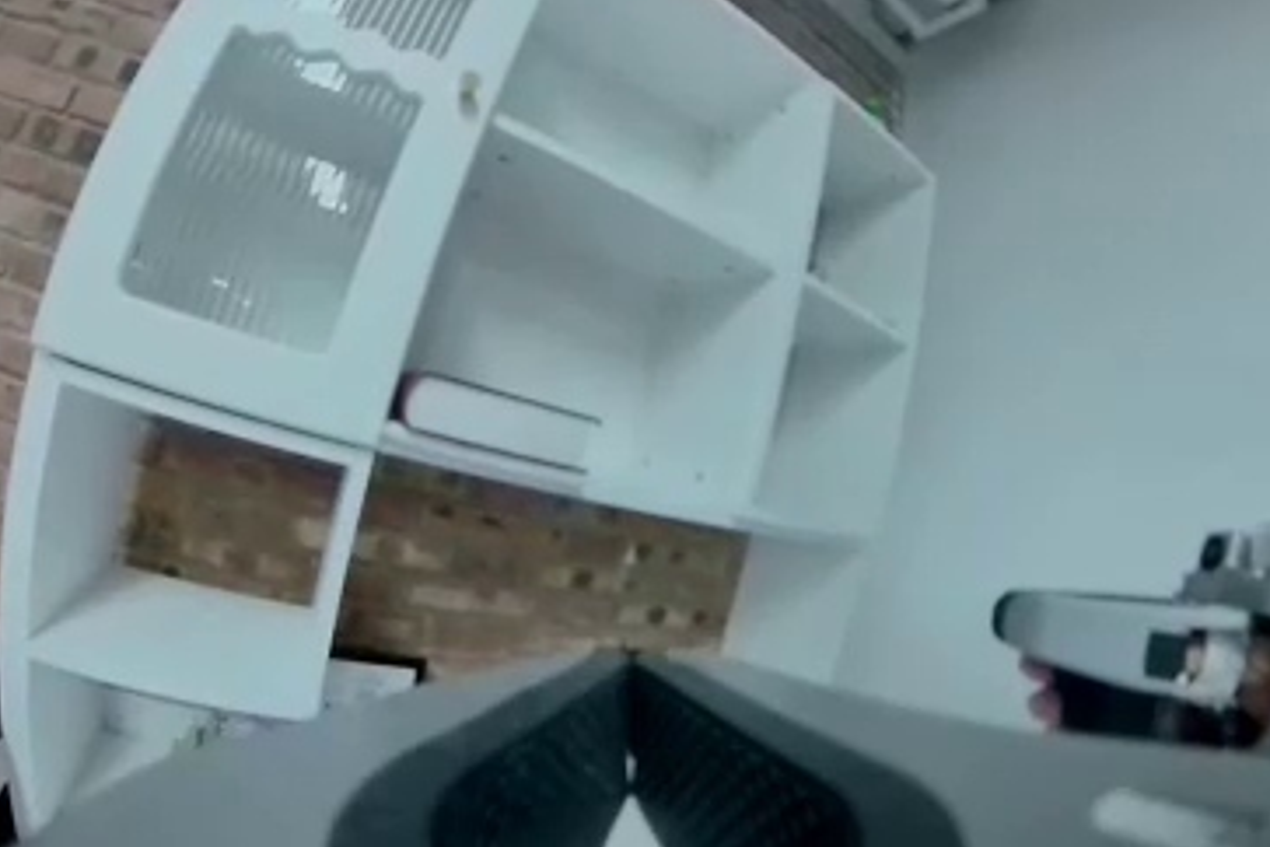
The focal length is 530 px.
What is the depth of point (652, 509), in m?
0.57
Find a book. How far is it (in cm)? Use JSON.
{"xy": [498, 425], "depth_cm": 45.0}
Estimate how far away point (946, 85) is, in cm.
117.0
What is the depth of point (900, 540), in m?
0.98
